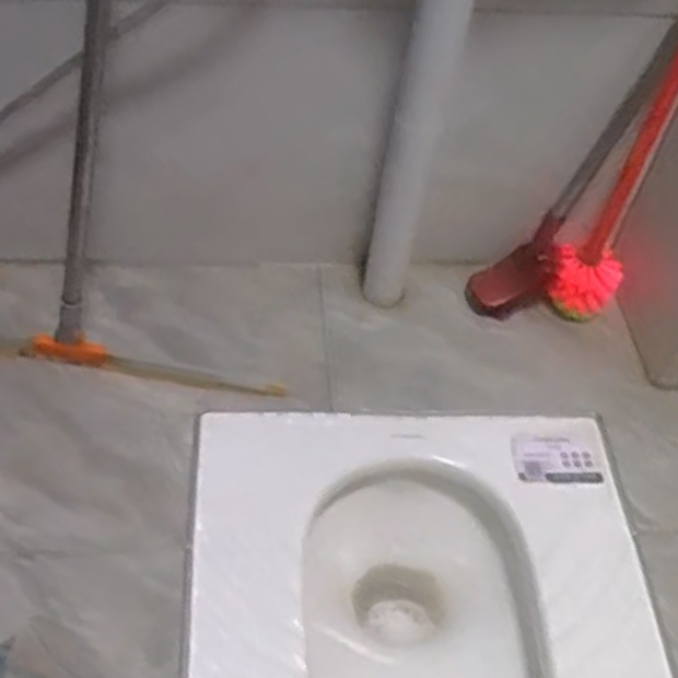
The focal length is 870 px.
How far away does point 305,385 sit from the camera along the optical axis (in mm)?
946

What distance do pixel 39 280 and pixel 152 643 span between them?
42.1cm

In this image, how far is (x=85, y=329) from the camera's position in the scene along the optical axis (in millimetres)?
913

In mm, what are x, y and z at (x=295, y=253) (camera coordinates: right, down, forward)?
(-52, -104, 1039)

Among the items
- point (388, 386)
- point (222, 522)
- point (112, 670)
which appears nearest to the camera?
point (112, 670)

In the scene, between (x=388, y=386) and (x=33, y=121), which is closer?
(x=33, y=121)

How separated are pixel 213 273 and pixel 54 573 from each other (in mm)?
385

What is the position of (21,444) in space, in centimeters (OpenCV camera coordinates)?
(-31.4, 10.3, 85.8)

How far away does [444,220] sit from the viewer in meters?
0.950

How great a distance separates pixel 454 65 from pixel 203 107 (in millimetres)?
256

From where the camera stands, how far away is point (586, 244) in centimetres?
99.4

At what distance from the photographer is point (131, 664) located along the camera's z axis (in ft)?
2.510

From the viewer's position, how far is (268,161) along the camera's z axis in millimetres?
950

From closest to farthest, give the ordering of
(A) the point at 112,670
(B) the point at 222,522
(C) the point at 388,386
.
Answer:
(A) the point at 112,670 → (B) the point at 222,522 → (C) the point at 388,386

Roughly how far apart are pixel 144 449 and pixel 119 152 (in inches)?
12.00

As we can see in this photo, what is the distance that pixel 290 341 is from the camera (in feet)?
3.232

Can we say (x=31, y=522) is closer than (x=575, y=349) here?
Yes

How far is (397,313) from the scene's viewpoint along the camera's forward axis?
3.331ft

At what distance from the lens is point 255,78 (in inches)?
33.44

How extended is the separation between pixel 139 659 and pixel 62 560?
11.4 cm

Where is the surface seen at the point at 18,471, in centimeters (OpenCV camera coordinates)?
(-31.1, 12.8, 84.3)

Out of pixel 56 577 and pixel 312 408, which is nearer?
pixel 56 577

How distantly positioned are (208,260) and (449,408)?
1.087 feet
